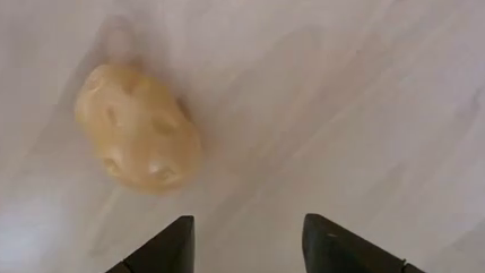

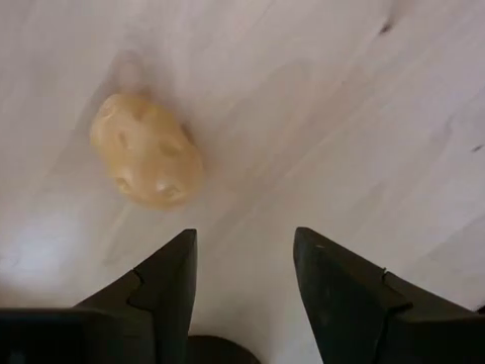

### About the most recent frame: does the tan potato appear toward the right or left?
left

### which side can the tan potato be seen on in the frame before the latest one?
left

